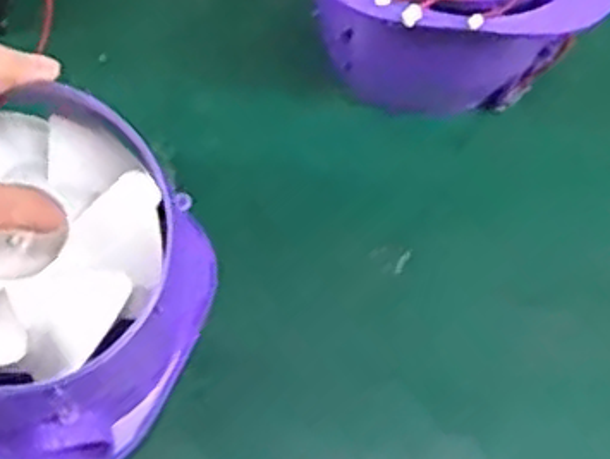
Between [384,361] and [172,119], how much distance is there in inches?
6.27

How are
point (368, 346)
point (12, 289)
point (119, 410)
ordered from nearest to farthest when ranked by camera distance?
point (12, 289) < point (119, 410) < point (368, 346)

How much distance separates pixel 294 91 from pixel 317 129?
24 millimetres

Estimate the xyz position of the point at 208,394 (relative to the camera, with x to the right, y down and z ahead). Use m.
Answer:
(-0.044, 0.075, 0.450)

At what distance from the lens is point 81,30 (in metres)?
0.488

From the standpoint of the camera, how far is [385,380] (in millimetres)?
449

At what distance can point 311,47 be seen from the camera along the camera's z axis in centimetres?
50.1

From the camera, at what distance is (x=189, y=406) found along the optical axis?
447 millimetres

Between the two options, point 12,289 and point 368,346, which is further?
point 368,346

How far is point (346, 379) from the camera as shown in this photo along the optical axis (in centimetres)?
45.2

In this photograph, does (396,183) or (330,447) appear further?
(396,183)

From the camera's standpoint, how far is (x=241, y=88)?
0.497 m

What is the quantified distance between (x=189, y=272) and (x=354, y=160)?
10.7 cm

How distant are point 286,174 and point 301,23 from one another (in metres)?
0.084

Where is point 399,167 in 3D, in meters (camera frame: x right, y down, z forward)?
(0.047, -0.031, 0.485)

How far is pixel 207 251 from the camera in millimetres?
451

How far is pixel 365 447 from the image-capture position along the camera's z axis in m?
0.437

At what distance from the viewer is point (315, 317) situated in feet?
1.522

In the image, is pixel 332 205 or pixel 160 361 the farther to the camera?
pixel 332 205

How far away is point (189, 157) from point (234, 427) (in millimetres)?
134

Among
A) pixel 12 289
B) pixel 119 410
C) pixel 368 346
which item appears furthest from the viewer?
pixel 368 346

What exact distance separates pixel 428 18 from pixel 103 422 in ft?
0.682

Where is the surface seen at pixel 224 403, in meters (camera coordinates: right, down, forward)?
(-0.037, 0.079, 0.448)
